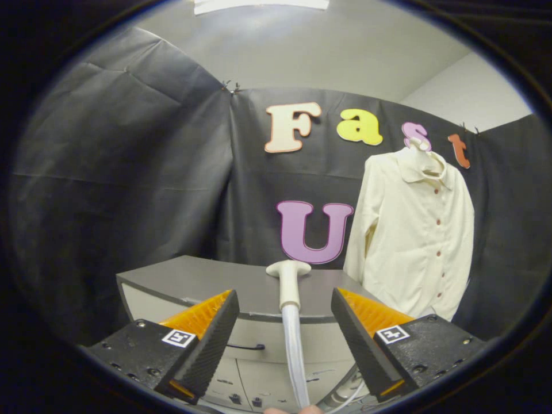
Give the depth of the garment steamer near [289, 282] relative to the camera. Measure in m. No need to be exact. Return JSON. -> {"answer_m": 0.30}
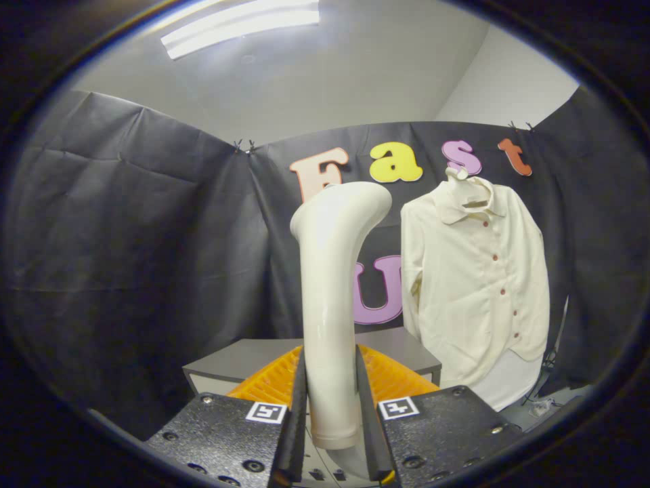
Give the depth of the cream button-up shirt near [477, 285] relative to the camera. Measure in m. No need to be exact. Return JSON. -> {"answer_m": 0.42}
